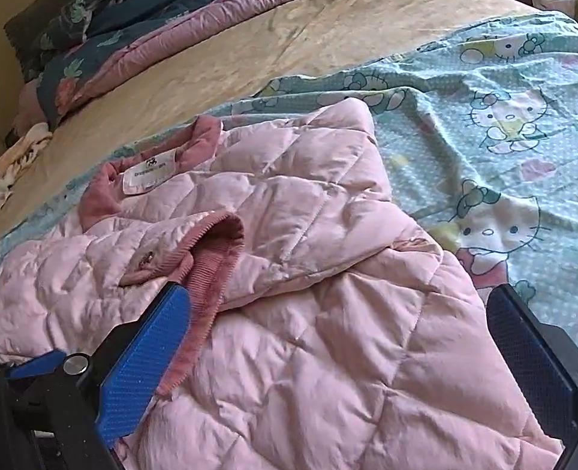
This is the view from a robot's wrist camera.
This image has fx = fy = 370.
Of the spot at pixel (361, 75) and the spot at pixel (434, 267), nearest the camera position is the spot at pixel (434, 267).
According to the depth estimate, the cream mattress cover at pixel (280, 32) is 77cm from the camera.
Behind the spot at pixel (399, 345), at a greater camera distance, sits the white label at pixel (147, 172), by 29cm.
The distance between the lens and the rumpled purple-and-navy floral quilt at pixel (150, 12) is 113cm.
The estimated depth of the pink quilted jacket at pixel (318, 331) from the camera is 22cm.
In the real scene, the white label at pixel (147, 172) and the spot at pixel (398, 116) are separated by 33cm, point to point.
